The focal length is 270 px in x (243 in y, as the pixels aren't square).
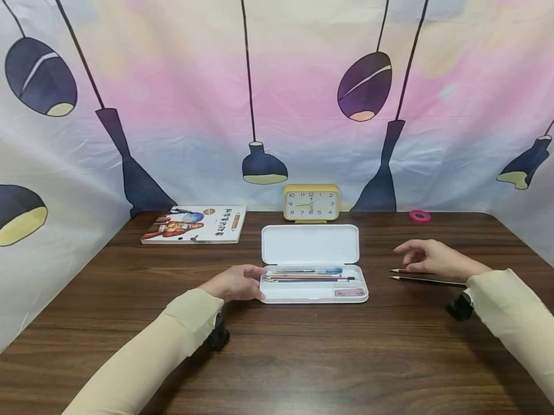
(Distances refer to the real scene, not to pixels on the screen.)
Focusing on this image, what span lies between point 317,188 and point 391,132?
0.222 m

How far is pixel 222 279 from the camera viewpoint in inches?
17.13

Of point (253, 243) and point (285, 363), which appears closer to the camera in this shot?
point (285, 363)

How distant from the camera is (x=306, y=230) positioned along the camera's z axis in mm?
570

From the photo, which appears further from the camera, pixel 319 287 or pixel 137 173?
pixel 137 173

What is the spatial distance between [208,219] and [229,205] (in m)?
0.084

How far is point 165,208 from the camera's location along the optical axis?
30.80 inches

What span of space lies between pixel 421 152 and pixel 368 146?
0.124m

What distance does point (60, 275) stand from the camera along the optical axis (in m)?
0.544

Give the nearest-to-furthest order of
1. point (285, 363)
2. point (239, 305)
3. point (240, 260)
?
point (285, 363) < point (239, 305) < point (240, 260)

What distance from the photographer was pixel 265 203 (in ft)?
2.523

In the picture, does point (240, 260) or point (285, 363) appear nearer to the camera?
point (285, 363)

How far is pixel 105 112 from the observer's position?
576 millimetres

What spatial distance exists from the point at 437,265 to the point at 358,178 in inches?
12.30

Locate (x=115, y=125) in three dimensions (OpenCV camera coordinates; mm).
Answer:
(-346, -195, 600)

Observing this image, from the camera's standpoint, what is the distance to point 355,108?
53.1cm

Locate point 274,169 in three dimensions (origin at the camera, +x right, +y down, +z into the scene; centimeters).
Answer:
(-0.5, -10.3, 66.8)

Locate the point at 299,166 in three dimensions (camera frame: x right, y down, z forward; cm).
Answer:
(5.5, -11.0, 65.9)

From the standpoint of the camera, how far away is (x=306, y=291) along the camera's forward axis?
50.2cm

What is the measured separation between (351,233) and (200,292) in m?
0.323

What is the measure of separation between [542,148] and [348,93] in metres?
0.447

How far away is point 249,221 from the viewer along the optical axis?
29.77 inches

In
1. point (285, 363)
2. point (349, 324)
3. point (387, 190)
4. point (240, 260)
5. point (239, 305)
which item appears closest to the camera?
point (285, 363)
